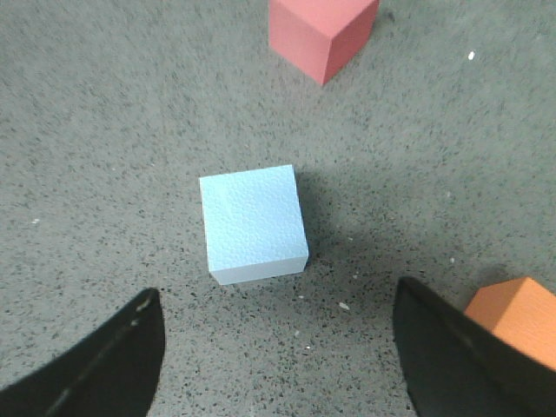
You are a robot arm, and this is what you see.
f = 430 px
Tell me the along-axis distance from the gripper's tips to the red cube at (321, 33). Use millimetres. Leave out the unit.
235
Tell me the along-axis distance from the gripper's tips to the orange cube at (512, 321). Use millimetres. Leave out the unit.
103
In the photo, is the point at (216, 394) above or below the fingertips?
below
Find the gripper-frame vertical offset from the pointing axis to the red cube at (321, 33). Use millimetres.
up 74
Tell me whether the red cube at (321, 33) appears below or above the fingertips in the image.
above
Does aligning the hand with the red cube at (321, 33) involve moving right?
yes
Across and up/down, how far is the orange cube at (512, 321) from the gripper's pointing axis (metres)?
right 0.128, then down 0.076
